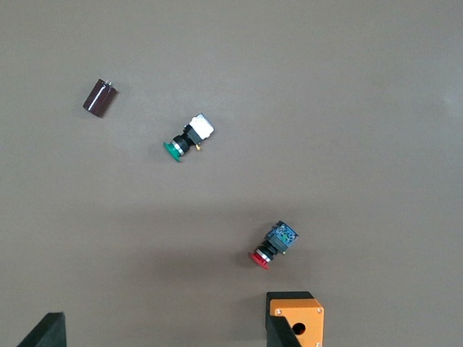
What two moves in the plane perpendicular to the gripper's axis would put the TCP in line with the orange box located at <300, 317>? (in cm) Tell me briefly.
Move the gripper 18.3cm to the right and 16.9cm down.
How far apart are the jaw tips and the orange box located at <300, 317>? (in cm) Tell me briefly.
I estimate 43.1cm.
